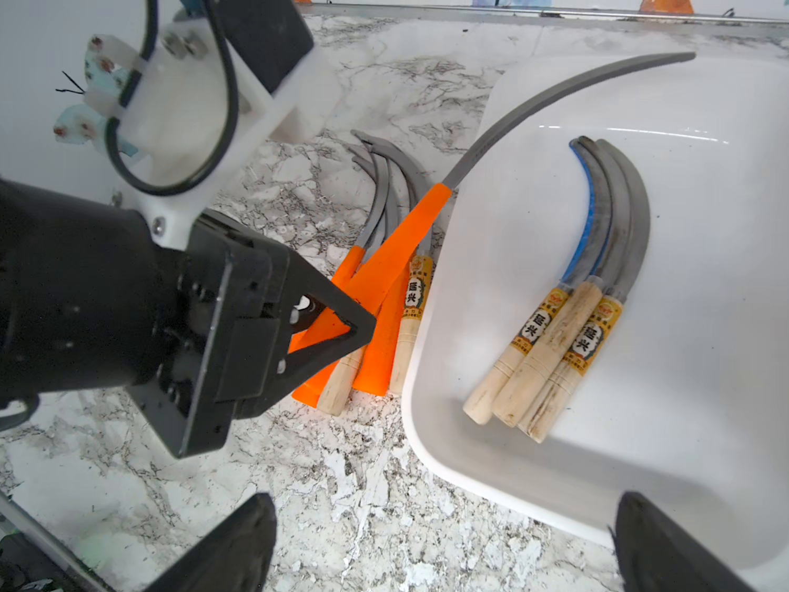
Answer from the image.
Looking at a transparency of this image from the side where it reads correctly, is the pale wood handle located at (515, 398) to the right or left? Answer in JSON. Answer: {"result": "right"}
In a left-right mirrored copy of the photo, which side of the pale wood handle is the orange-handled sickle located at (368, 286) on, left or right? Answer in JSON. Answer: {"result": "right"}
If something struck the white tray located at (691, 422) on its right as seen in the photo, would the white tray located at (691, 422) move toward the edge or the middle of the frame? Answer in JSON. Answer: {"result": "the middle"}
